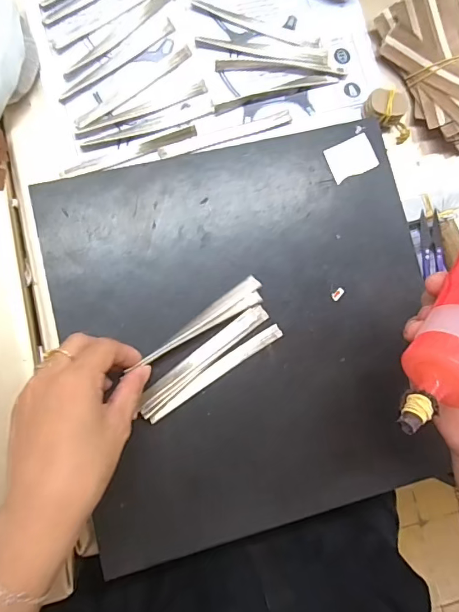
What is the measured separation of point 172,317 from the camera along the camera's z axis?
13.93 inches

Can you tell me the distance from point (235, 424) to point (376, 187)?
0.761 feet

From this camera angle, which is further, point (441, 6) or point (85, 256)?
point (441, 6)

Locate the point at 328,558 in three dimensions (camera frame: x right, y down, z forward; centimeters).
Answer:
(8.9, 22.8, 40.8)

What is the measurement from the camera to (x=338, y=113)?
410 millimetres

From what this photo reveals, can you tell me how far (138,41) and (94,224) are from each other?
17.6 cm

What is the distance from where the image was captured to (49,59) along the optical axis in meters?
0.382

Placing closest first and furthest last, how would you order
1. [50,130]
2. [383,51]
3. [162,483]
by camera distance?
[162,483], [50,130], [383,51]

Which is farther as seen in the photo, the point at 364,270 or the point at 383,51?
the point at 383,51

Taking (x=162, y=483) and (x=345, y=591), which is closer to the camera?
(x=162, y=483)

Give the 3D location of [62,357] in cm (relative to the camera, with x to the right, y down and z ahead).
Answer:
(-10.7, 3.3, 28.6)

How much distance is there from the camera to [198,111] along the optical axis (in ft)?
1.289

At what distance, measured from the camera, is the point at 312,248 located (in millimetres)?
373

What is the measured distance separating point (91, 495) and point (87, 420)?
1.65 inches

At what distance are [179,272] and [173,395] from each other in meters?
0.096

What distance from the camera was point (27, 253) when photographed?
37.2cm

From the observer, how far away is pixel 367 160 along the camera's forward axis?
15.08 inches

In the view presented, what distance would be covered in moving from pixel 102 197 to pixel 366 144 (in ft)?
0.746

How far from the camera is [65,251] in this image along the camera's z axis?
0.350 m

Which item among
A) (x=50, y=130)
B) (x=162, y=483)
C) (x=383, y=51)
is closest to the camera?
(x=162, y=483)

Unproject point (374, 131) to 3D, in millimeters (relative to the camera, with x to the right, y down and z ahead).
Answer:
(126, -151, 386)

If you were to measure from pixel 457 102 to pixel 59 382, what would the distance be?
39.6 cm

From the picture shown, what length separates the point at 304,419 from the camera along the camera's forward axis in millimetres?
355
